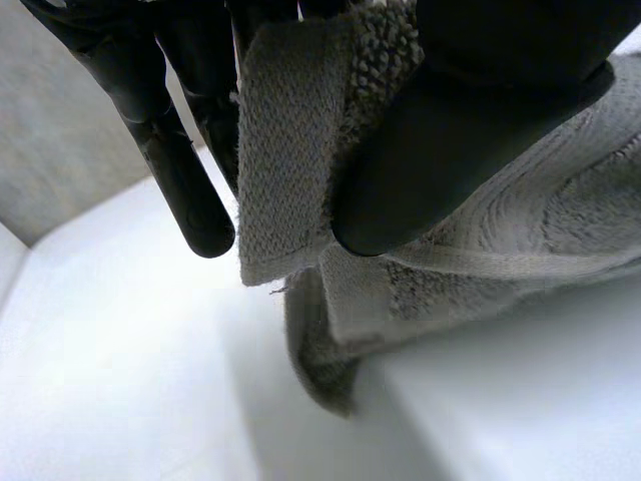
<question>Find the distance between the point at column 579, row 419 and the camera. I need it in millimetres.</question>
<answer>That's 196 mm.</answer>
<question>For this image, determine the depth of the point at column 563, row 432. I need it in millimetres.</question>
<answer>Around 194 mm.</answer>
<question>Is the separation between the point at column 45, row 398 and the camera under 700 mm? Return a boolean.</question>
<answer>True</answer>
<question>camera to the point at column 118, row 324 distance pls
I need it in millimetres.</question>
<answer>About 375 mm.</answer>
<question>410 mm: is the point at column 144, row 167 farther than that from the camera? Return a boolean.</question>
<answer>True</answer>
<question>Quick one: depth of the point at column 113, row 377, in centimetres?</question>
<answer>32.2 cm, roughly.</answer>
